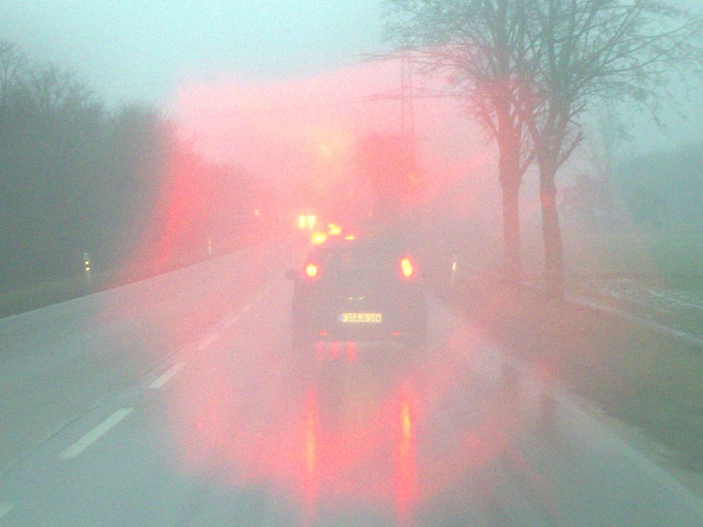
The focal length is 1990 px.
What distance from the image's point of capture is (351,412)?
23.0 m

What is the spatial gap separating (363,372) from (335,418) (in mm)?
623

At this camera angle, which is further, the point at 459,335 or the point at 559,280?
the point at 559,280

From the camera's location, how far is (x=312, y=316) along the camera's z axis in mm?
23003

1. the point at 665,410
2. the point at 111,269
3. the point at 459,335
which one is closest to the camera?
the point at 665,410

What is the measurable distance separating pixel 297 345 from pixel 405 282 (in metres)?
1.45

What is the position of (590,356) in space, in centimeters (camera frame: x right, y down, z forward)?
(281, 108, 2335)

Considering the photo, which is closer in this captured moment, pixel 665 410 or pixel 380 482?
pixel 665 410

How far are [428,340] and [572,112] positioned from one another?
21.5 metres

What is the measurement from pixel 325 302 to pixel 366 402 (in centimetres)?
124

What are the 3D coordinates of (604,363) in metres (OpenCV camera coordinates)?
(2.97, 1.16, 23.33)

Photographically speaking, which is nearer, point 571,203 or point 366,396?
point 366,396

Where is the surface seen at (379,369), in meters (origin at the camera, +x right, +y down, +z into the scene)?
(0.32, 1.21, 23.02)

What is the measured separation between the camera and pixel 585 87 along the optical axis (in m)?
43.9

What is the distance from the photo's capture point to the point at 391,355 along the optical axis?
22967 mm

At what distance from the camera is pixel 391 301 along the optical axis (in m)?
23.0

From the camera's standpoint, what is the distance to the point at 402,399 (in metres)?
23.0

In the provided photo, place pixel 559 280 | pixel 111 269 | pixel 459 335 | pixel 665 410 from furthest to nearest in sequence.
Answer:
pixel 111 269 → pixel 559 280 → pixel 459 335 → pixel 665 410

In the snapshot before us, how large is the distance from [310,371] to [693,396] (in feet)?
22.5

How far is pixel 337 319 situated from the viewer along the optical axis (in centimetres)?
2306

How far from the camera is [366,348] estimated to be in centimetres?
2301

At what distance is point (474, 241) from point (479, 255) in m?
0.39

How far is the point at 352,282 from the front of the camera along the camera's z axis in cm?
2300
